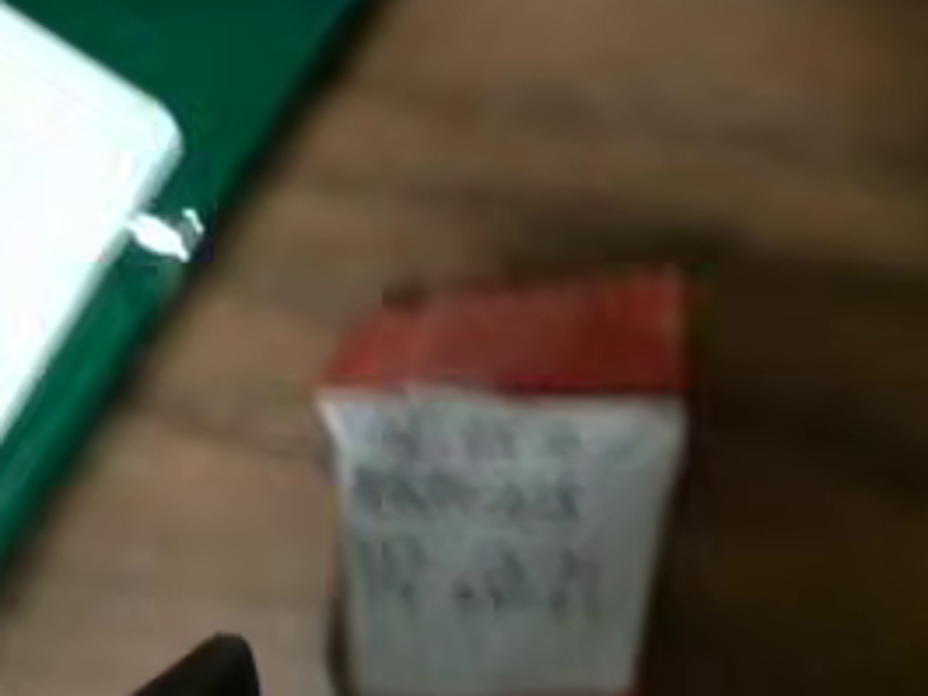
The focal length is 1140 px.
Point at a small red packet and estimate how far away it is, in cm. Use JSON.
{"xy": [502, 575], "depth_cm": 9.0}
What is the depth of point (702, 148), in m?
0.108
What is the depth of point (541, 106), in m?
0.112
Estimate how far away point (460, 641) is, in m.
0.091
